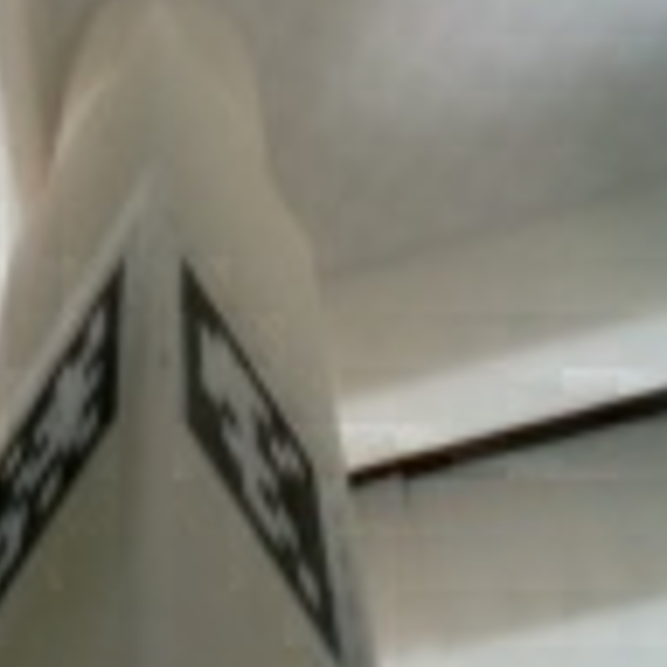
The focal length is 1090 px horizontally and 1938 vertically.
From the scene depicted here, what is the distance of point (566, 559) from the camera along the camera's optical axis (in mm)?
188

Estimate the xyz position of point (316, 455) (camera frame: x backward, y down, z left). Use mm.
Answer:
(-120, 7, 2)

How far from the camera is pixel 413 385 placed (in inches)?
6.73

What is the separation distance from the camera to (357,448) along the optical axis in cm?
16.7

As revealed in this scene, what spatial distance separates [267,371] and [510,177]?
8.1cm

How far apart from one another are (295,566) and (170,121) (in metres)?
0.044

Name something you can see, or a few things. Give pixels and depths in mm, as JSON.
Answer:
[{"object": "leg", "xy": [149, 468], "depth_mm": 87}]

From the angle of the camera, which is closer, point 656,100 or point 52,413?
point 52,413

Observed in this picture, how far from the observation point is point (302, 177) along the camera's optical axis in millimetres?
184

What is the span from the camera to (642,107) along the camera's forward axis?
0.621 feet

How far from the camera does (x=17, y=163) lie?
0.508 feet

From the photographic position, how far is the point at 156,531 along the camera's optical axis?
0.083 m

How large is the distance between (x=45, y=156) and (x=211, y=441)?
85 mm

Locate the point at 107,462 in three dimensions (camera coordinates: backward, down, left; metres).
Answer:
(-0.092, 0.006, 0.019)

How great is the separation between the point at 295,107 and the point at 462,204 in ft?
0.099

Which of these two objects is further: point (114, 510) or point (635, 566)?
point (635, 566)

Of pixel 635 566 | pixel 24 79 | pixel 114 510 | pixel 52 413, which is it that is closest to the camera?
pixel 114 510

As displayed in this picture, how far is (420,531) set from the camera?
193mm
